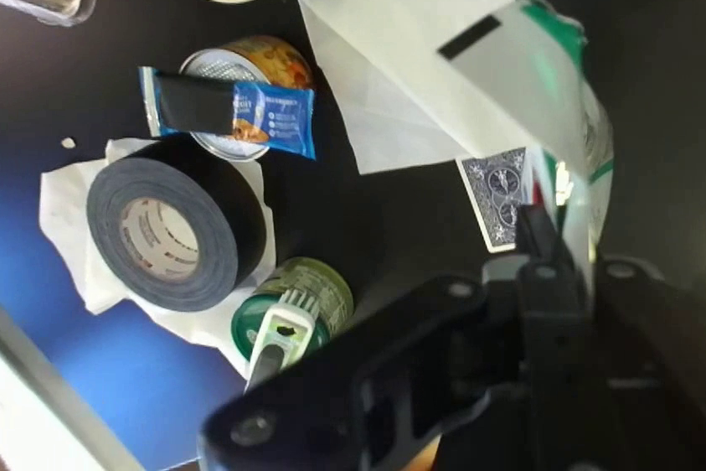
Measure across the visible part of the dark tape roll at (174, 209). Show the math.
Physical size ≈ 14.6 cm
Edges: (118, 160), (236, 286)
Apparent size = sqrt((236 - 118)^2 + (286 - 160)^2) = 173 px
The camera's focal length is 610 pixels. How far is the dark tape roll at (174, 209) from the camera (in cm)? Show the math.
Depth = focal length * physical size / apparent size = 610 * 14.6 / 173 = 51.5 cm
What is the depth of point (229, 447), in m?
0.081
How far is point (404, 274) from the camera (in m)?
0.545
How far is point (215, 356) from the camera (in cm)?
65.0
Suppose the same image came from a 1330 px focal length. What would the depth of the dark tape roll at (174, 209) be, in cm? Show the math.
Depth = focal length * physical size / apparent size = 1330 * 14.6 / 173 = 112.2 cm
